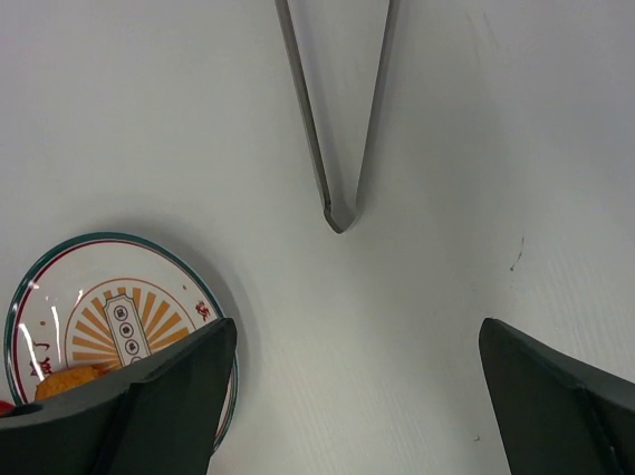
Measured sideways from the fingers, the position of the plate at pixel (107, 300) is 19.7 cm to the left.
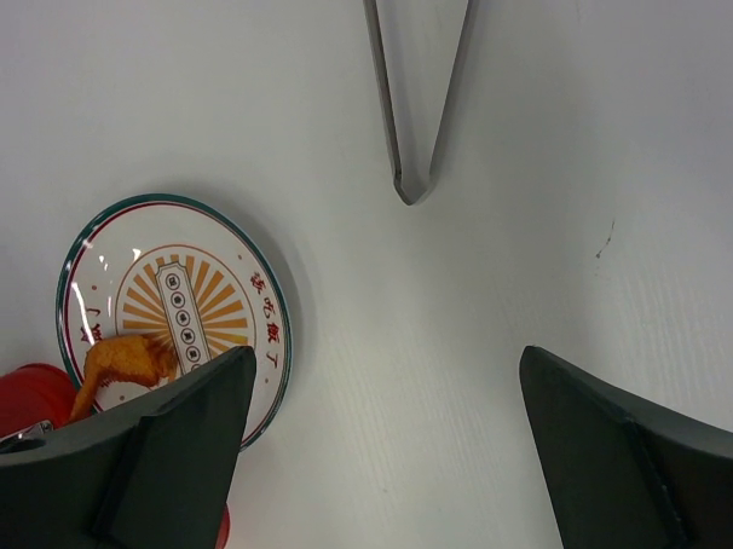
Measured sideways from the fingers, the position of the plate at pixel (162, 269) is 16.8 cm to the left.
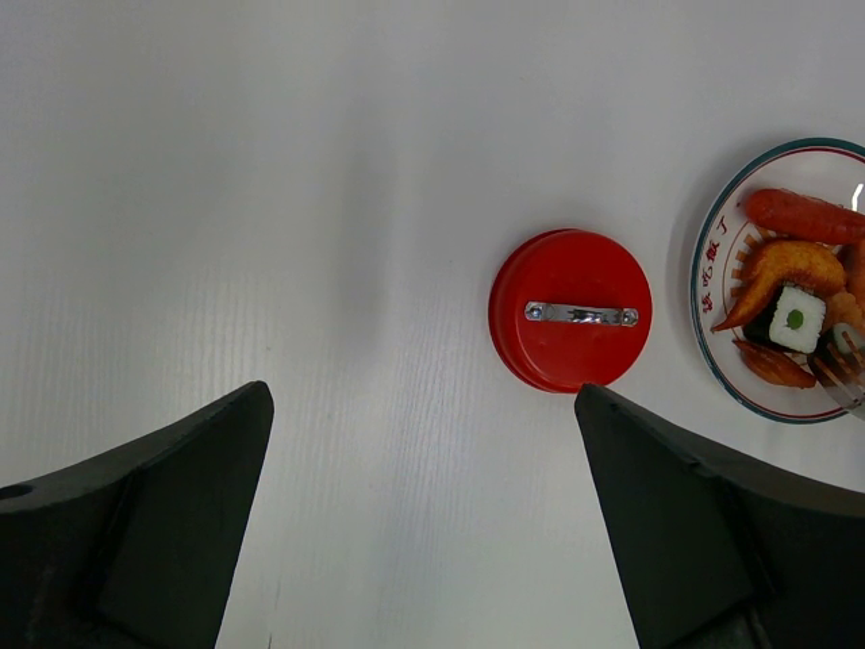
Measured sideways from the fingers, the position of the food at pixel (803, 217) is 24.7 cm to the right.
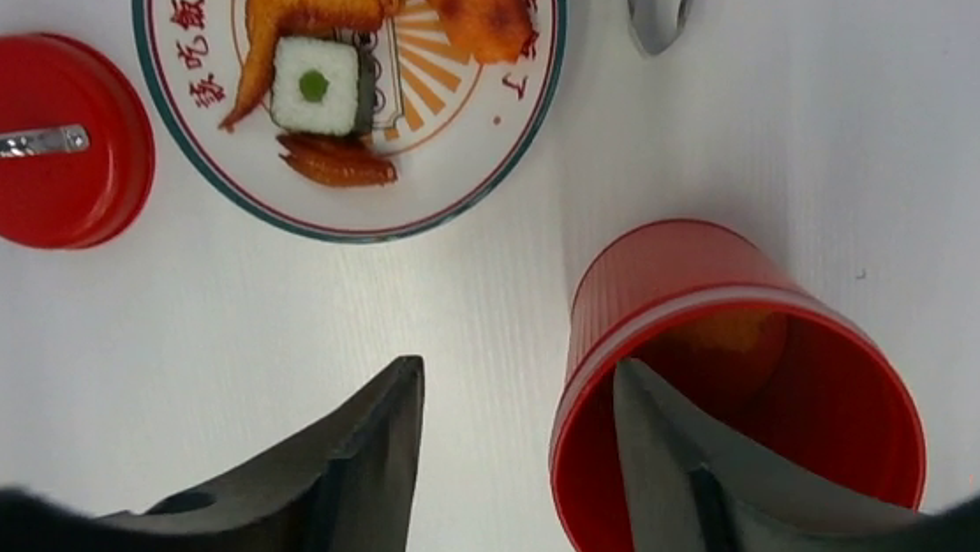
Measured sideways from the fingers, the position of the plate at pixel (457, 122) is 3.0 cm to the left.
